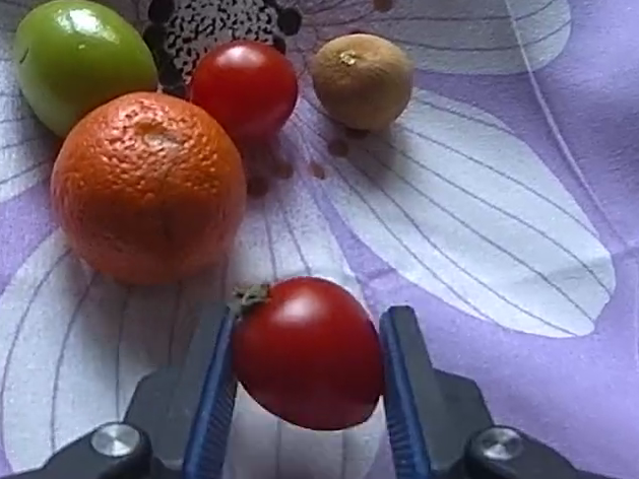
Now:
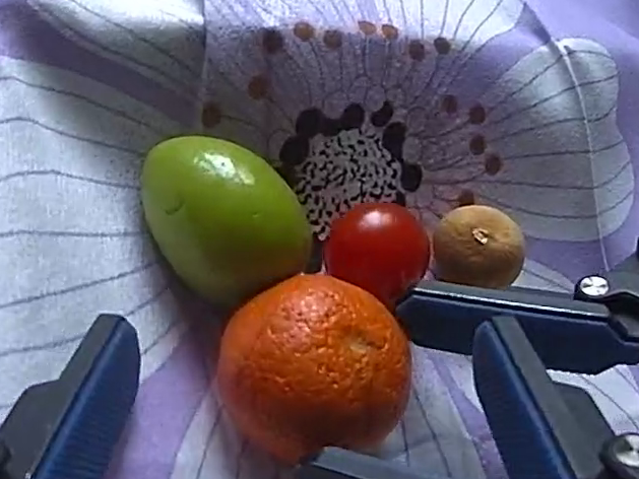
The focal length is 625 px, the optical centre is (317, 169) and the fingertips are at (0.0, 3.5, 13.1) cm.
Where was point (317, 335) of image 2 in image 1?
[114, 132]
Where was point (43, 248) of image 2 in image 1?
out of view
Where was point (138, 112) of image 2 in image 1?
out of view
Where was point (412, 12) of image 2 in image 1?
out of view
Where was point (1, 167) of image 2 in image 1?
out of view
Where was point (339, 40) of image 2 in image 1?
out of view
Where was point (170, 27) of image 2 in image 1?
out of view
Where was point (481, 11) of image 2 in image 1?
out of view
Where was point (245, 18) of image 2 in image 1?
out of view
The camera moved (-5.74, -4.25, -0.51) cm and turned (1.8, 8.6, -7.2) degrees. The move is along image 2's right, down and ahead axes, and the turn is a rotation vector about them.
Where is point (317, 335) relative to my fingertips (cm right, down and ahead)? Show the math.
In image 1: (114, 132)
Lens distortion: small
With the camera's turn undone = (114, 132) rotated by (-1.8, -8.6, 7.2) degrees = (10, 117)
Shift in x = 10 - 317 = -307 px
Pixels from centre = 10 - 317 = -307 px
Depth = (focal length * move right - pixels from centre * move ahead) / shift = (625 * (-5.74) - (-307) * (-0.51)) / (-307) = (-3587.5 - 156.57) / (-307) = -3744.07 / (-307) = 12.2 cm
Right of the camera = (x - centre x) * depth / focal length = (317 - 317) * 12.2 / 625 = 0.0 cm
Down from the camera = (y - centre y) * depth / focal length = (335 - 169) * 12.2 / 625 = 3.2 cm
Offset = (right, down, depth) - fingertips = (0.0, 3.2, 12.2) - (0.0, 3.5, 13.1) = (0.0, -0.3, -0.9) cm
Between the fingers? yes
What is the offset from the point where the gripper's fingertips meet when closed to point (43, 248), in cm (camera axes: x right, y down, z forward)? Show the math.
In image 1: out of view, so can't triangulate
Depth: about 11.6 cm
Right of the camera: about -5.5 cm
Down from the camera: about 1.6 cm
Offset = (right, down, depth) - fingertips = (-5.5, 1.6, 11.6) - (0.0, 3.5, 13.1) = (-5.5, -1.9, -1.5) cm
Between the fingers? no
